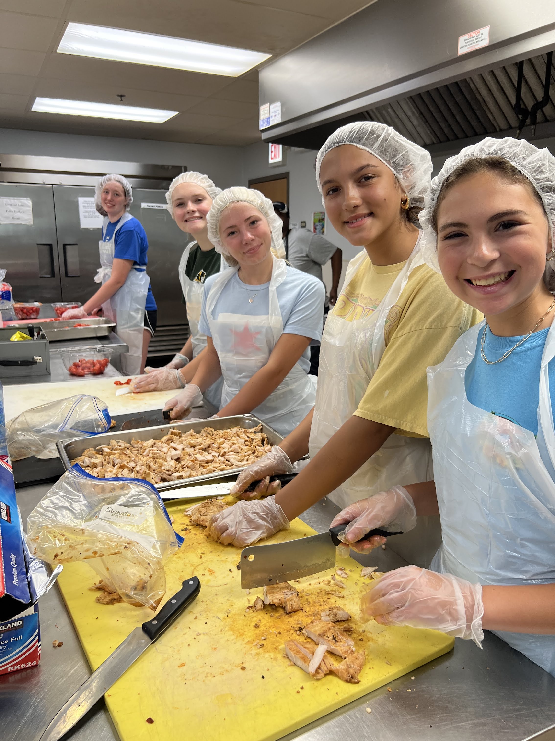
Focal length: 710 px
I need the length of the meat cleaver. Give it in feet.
0.9
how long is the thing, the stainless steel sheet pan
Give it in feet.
1.8
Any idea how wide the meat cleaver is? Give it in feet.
0.2
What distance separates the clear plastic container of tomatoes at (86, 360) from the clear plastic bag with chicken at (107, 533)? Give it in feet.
5.2
